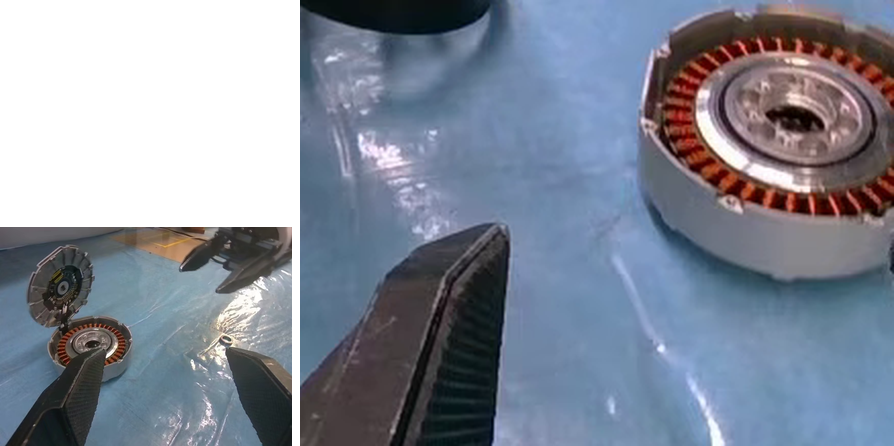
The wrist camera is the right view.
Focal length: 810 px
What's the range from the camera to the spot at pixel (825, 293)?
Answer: 221mm.
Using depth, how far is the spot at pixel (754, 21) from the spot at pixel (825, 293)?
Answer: 87mm.
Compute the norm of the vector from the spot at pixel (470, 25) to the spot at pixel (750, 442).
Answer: 178mm.
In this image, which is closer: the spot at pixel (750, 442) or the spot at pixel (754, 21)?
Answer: The spot at pixel (750, 442).
